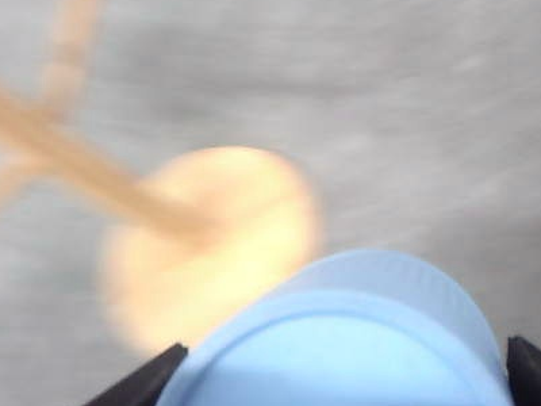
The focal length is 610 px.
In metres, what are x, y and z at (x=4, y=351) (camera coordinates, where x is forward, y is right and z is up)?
(0.481, -0.195, -0.110)

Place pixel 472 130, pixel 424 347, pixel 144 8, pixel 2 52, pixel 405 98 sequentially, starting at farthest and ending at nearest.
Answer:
pixel 2 52 → pixel 144 8 → pixel 405 98 → pixel 472 130 → pixel 424 347

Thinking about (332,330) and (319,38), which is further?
(319,38)

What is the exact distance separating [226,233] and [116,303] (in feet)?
0.336

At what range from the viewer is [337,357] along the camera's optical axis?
85 millimetres

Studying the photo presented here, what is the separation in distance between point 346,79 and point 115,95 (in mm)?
223

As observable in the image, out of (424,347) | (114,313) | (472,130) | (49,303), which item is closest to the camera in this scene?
(424,347)

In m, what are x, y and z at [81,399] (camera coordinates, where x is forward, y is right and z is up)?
(0.423, -0.124, -0.131)

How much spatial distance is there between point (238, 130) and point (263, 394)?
381 millimetres

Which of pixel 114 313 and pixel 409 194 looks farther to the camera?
pixel 114 313

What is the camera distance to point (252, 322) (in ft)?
0.288

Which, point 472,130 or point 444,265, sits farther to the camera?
point 472,130

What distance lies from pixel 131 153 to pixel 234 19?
0.138m

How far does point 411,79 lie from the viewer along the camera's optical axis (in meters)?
0.398

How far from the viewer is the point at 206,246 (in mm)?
393

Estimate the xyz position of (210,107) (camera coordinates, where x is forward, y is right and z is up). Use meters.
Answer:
(0.484, -0.046, 0.074)

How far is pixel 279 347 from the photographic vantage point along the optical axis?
0.285 ft

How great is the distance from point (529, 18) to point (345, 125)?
134 mm

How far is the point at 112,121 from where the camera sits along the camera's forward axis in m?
0.536

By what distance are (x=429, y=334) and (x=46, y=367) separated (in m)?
0.421

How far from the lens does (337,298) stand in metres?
0.087

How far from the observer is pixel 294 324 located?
0.285ft

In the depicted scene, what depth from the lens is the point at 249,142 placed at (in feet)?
1.468
